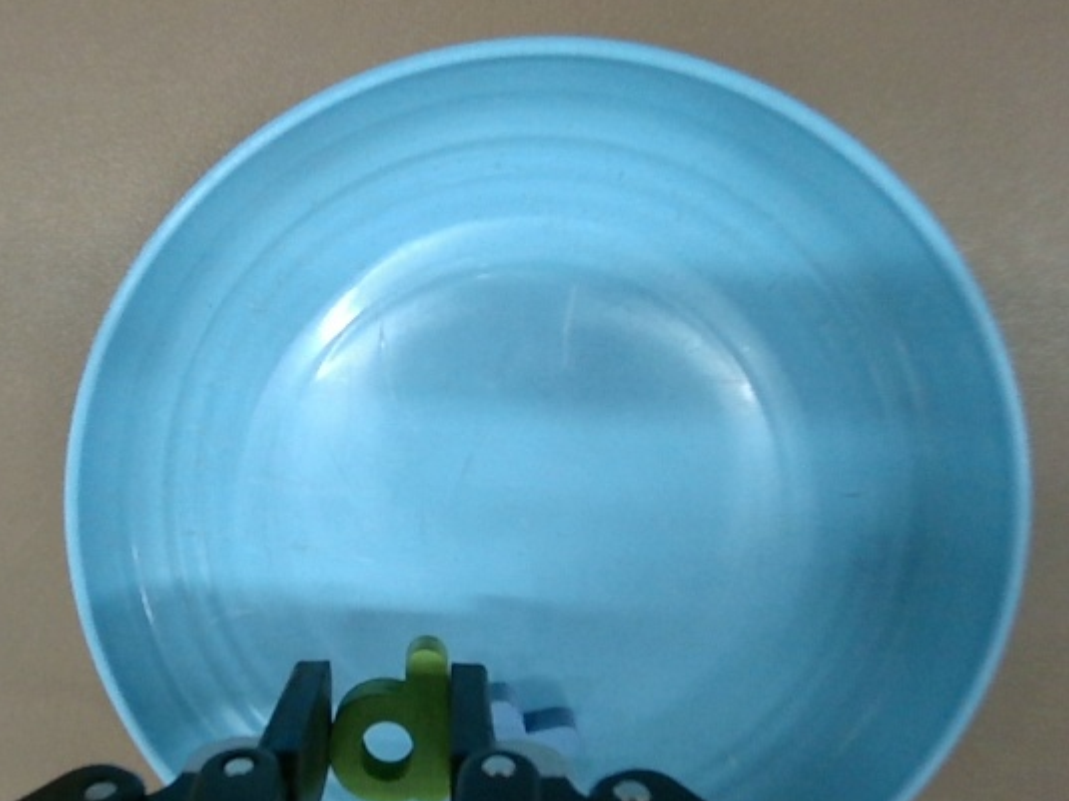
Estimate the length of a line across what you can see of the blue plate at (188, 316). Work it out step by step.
Actual size ≈ 19.1 cm
Edges: (88, 365), (1027, 505)
Size in pixels = √((1027 − 88)² + (505 − 365)²) = 949 px
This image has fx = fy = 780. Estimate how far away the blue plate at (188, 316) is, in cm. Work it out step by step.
Depth = focal length × actual size ÷ size in pixels = 780 × 19.1 ÷ 949 = 15.7 cm
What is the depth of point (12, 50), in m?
0.174
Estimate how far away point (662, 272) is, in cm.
17.1
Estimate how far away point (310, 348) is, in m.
0.178
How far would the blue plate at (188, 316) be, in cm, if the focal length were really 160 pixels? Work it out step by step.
Depth = focal length × actual size ÷ size in pixels = 160 × 19.1 ÷ 949 = 3.2 cm
